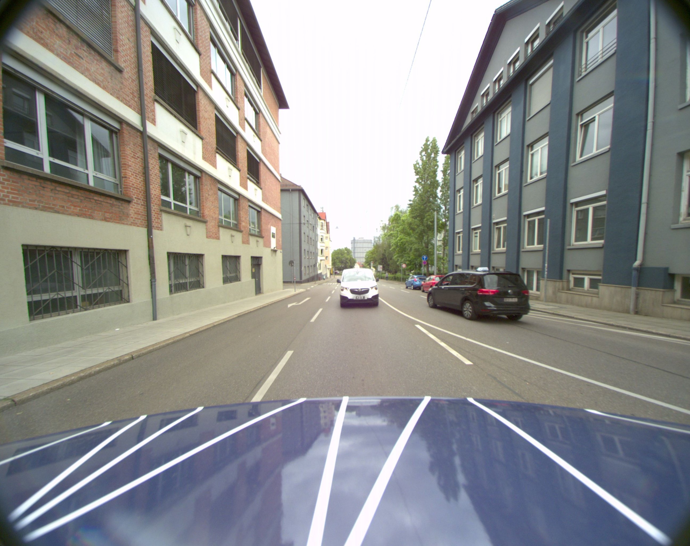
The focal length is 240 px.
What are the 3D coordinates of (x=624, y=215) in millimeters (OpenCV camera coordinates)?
(10301, -2209, 8969)

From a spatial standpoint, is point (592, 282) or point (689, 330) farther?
point (592, 282)

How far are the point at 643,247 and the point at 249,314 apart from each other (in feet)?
49.6

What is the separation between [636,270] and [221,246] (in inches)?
679

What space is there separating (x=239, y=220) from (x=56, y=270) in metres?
9.84

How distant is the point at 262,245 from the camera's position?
60.8ft

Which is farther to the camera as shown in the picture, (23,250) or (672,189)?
(672,189)

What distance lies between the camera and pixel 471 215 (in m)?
20.3

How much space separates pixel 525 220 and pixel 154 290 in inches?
726

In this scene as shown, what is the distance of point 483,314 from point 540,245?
32.8ft

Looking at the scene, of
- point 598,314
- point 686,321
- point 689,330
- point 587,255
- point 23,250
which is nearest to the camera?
point 23,250

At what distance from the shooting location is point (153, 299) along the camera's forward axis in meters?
8.06

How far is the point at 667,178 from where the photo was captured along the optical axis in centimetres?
791

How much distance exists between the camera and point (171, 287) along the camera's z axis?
366 inches

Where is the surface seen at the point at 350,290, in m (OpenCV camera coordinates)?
(0.21, 0.70, 11.15)

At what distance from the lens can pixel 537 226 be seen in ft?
44.3

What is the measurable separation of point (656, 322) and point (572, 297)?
125 inches

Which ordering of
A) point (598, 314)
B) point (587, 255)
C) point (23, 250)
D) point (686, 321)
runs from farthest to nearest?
point (587, 255), point (598, 314), point (686, 321), point (23, 250)

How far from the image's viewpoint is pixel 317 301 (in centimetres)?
1531

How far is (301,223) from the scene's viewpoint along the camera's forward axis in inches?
1384

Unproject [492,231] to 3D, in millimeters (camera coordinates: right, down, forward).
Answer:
(10514, -3195, 17399)

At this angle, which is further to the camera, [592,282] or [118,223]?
[592,282]

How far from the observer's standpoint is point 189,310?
9.92 metres
